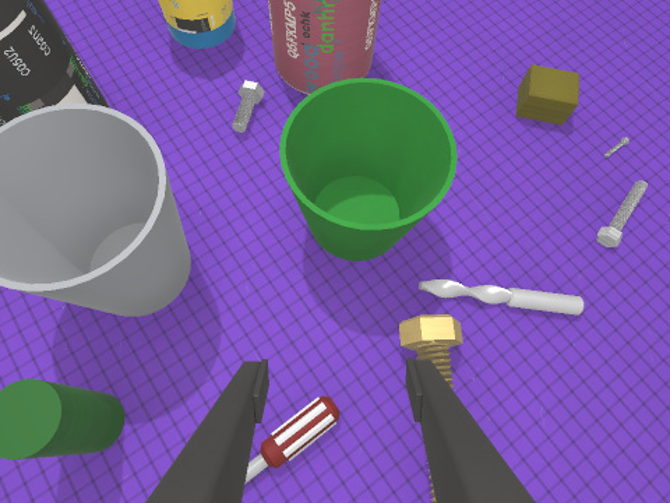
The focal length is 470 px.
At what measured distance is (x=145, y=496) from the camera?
9.79 inches

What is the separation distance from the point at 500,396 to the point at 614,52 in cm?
29.0

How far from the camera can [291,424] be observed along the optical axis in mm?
252

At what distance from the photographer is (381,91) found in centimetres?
25.9

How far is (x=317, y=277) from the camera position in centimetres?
29.7

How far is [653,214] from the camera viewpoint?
323 millimetres

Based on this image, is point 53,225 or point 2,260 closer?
point 2,260

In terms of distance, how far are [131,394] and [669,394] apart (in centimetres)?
31.4

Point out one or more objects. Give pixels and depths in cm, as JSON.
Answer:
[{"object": "screwdriver", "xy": [295, 435], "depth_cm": 24.8}, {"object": "bolt", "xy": [247, 104], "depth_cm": 32.8}, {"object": "cylinder", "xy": [50, 421], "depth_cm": 19.5}, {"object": "cup", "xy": [366, 164], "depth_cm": 30.9}]

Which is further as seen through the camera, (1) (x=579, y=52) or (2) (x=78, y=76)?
(1) (x=579, y=52)

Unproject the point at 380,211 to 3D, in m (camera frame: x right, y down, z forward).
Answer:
(0.030, -0.026, 0.311)

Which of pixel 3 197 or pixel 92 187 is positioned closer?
pixel 3 197

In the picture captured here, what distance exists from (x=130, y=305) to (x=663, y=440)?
0.307 m

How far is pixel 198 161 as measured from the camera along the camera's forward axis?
12.76 inches

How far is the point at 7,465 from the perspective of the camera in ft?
0.824

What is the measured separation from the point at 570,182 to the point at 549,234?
45mm

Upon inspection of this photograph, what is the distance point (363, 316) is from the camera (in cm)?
28.9

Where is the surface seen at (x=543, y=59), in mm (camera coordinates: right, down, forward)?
(163, -150, 370)
